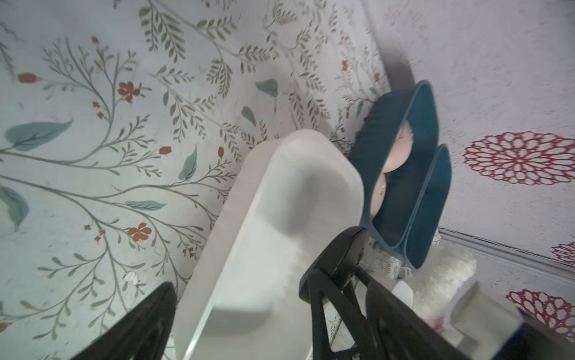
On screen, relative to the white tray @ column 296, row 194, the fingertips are lower.
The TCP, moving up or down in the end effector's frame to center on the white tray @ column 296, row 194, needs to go 0.049 m down.
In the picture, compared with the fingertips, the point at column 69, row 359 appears lower.
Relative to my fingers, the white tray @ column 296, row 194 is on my right.
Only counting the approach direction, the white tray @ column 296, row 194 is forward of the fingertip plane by 0.165 m.
